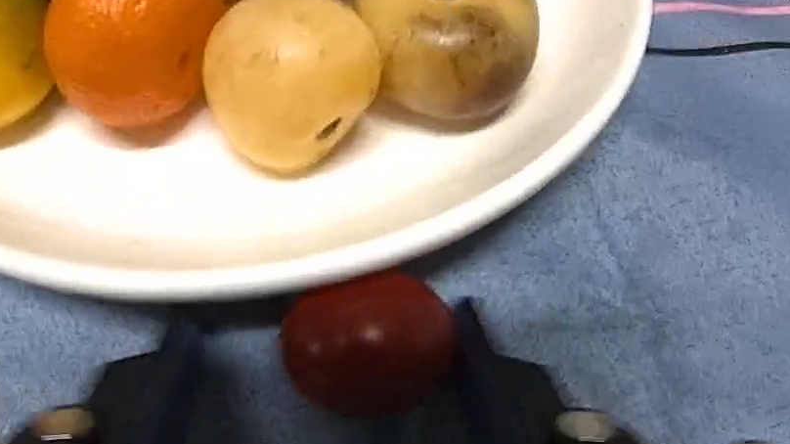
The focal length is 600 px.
Prompt: Is the tomato @ (369, 345) narrow enough for the fingers, given they open to 0.01 m?
Response: no

Prompt: Say whether the white plate @ (80, 208) appears up or down from the tomato @ (369, 345) in the image.
Response: up

Prompt: The tomato @ (369, 345) is where the white plate @ (80, 208) has to end up. Which way does it move, left or right?
Response: right

